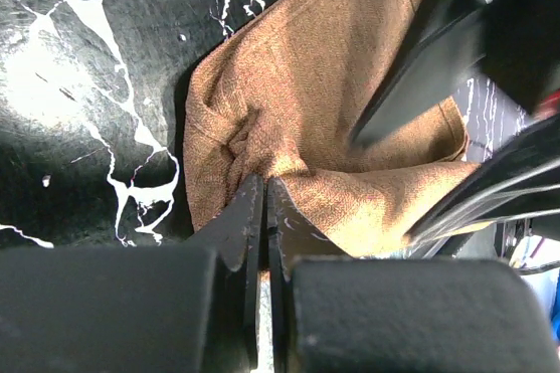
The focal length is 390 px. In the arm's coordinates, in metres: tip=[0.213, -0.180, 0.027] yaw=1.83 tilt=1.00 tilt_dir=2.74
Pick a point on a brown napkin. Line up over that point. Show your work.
Brown napkin: pixel (278, 96)
Spot straight below the gripper: (235, 176)
Error right in the picture ≈ 0.022 m
Error up in the picture ≈ 0.032 m
Picture right, in the arm's axes = (cos(yaw), sin(yaw)) = (cos(1.83), sin(1.83)) = (-0.256, 0.967)
Picture up, in the arm's axes = (-sin(yaw), cos(yaw)) = (-0.967, -0.256)
Move = error right * picture right + error up * picture up = 0.022 * (-0.256, 0.967) + 0.032 * (-0.967, -0.256) = (-0.037, 0.013) m
Target = tip + move = (0.213, -0.180) + (-0.037, 0.013) = (0.176, -0.167) m
Distance to move = sqrt((-0.037)^2 + 0.013^2) = 0.039 m
Lined up to begin with (within 0.02 m)? 0.039 >= 0.02, so no
